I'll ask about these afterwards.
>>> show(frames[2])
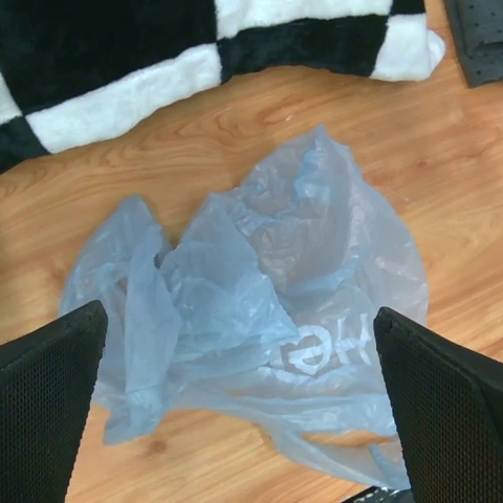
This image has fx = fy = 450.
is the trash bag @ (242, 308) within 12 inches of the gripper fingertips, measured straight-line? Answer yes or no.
Yes
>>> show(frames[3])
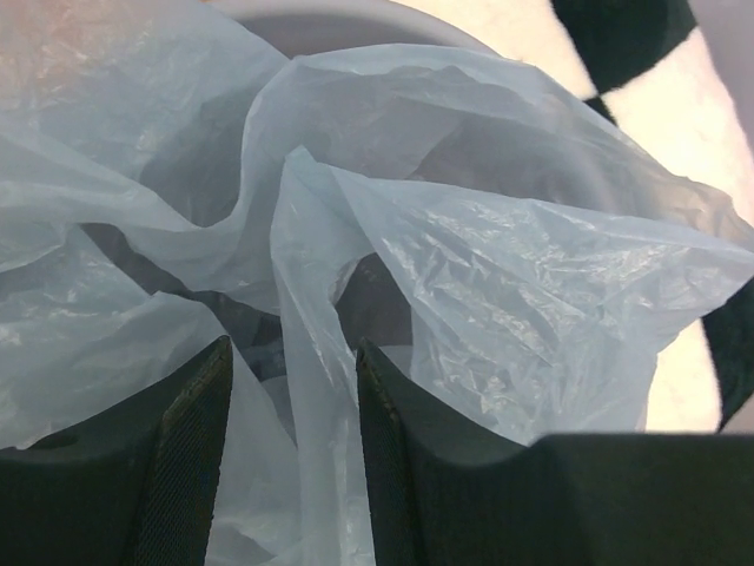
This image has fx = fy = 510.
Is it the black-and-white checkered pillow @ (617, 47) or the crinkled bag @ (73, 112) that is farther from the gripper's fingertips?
The black-and-white checkered pillow
